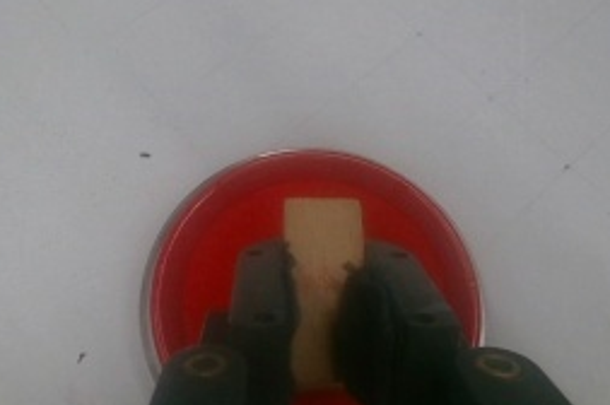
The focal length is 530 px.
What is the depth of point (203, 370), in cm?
7.2
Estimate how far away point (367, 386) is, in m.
0.09
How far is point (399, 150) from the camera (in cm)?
14.8
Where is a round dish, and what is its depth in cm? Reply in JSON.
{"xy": [220, 230], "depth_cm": 12.5}
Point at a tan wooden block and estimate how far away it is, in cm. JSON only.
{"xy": [319, 251], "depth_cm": 9.7}
